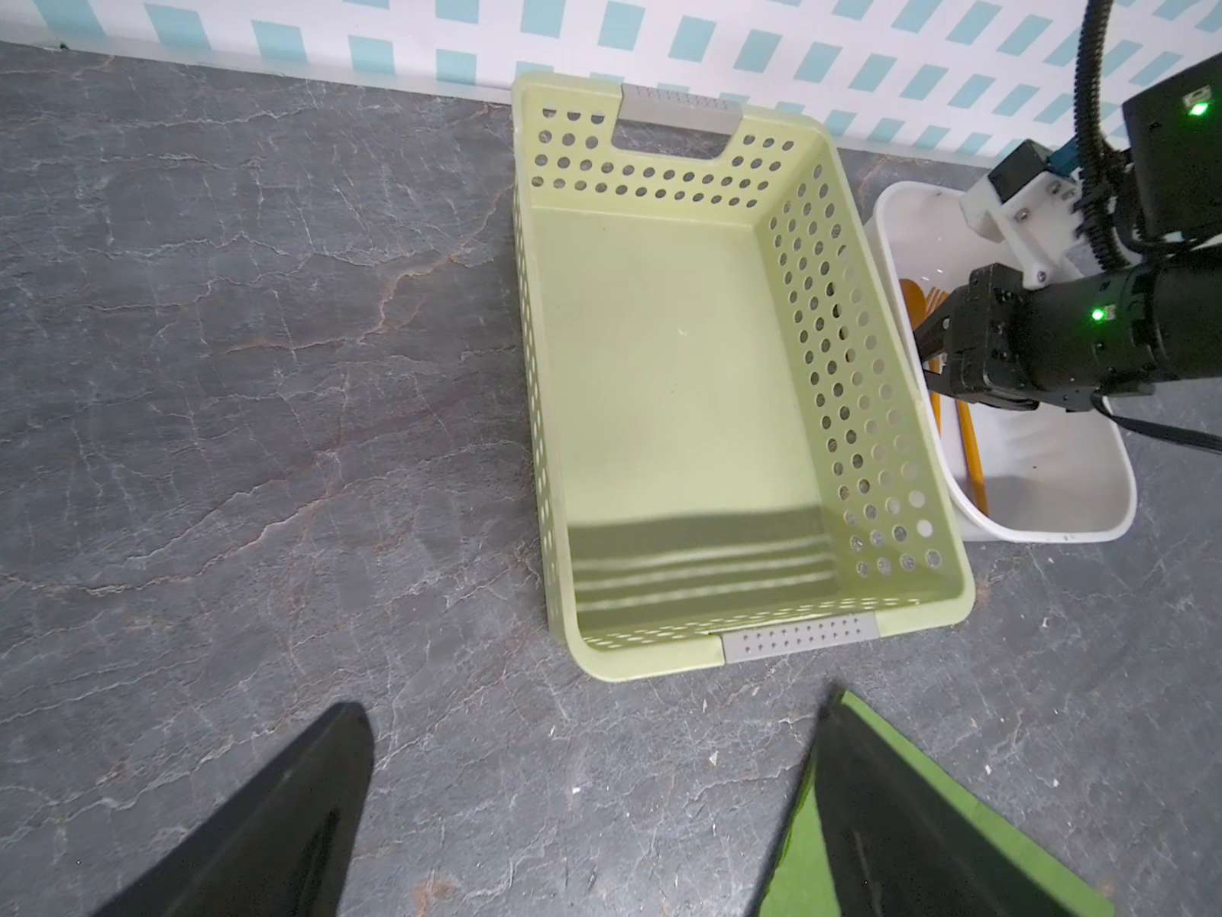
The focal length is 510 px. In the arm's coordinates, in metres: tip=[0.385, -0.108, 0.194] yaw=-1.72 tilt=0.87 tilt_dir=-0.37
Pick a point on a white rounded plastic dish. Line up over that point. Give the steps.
White rounded plastic dish: at (1055, 463)
Going straight down, the gripper lands at: (490, 689)
Offset right in the image ≈ 0.397 m
Offset up in the image ≈ 0.136 m
Image right, in the arm's axes = (cos(yaw), sin(yaw)) = (cos(-1.72), sin(-1.72)) = (-0.149, -0.989)
Image up, in the arm's axes = (-sin(yaw), cos(yaw)) = (0.989, -0.149)
Move = offset right · image right + offset up · image up = 0.397 · (-0.149, -0.989) + 0.136 · (0.989, -0.149) = (0.075, -0.413) m
Target = tip + move = (0.385, -0.108) + (0.075, -0.413) = (0.460, -0.521) m
Length of the move = √(0.075² + (-0.413)²) = 0.420 m
Already lined up (within 0.02 m)? 0.420 ≥ 0.02, so no
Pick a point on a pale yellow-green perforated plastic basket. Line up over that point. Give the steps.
Pale yellow-green perforated plastic basket: at (750, 520)
Going straight down, the gripper lands at: (490, 689)
Offset right in the image ≈ 0.155 m
Offset up in the image ≈ 0.088 m
Image right, in the arm's axes = (cos(yaw), sin(yaw)) = (cos(-1.72), sin(-1.72)) = (-0.149, -0.989)
Image up, in the arm's axes = (-sin(yaw), cos(yaw)) = (0.989, -0.149)
Move = offset right · image right + offset up · image up = 0.155 · (-0.149, -0.989) + 0.088 · (0.989, -0.149) = (0.064, -0.166) m
Target = tip + move = (0.385, -0.108) + (0.064, -0.166) = (0.449, -0.274) m
Length of the move = √(0.064² + (-0.166)²) = 0.178 m
Already lined up (within 0.02 m)? 0.178 ≥ 0.02, so no
